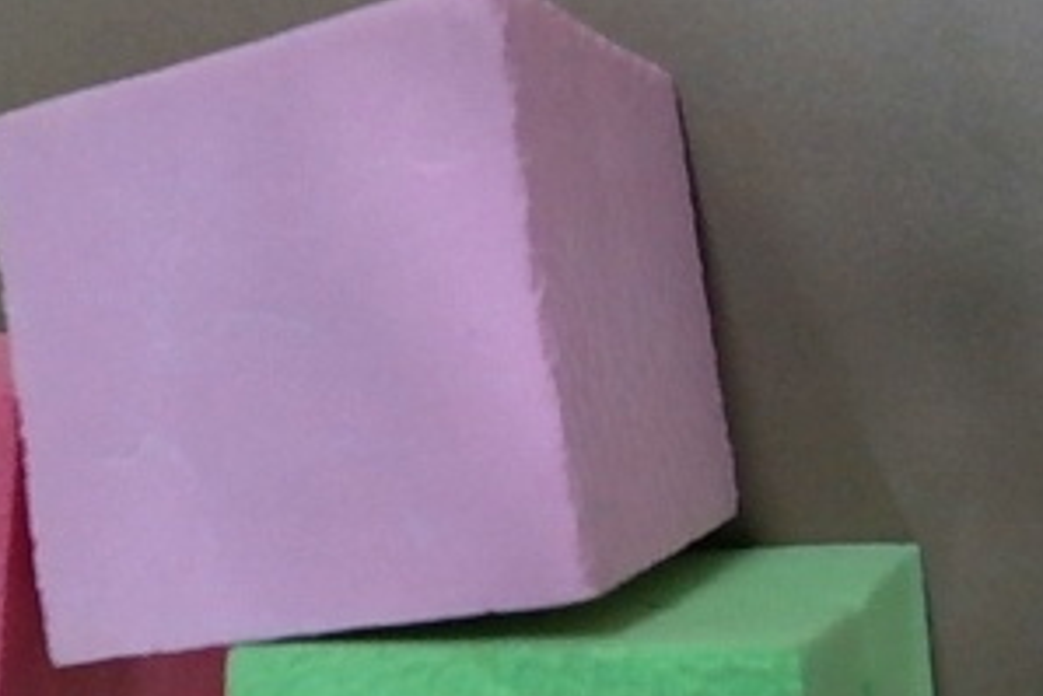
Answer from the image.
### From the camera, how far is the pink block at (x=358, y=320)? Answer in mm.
Around 124 mm.

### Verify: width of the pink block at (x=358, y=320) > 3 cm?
Yes.

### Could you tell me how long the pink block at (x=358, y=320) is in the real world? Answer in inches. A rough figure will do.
Around 3 in.

